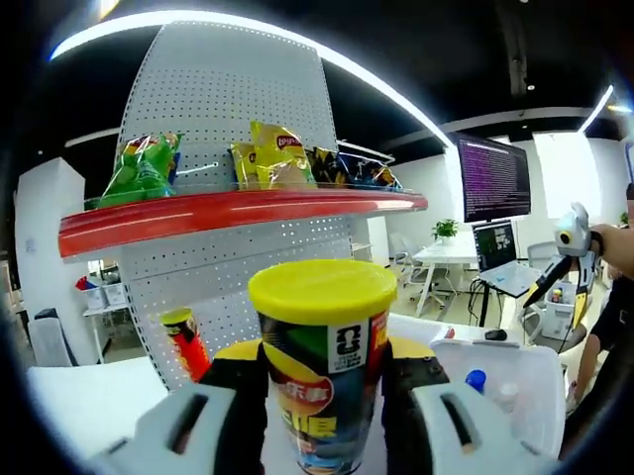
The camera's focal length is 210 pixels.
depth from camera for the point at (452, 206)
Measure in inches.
153.1 inches.
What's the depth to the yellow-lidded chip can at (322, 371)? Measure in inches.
2.6 inches.
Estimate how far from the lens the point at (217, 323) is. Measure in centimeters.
42.4 centimeters.
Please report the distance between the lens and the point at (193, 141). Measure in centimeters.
39.7 centimeters.
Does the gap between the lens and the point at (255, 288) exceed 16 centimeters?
No.
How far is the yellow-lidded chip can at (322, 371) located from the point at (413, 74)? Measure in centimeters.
307.5 centimeters.
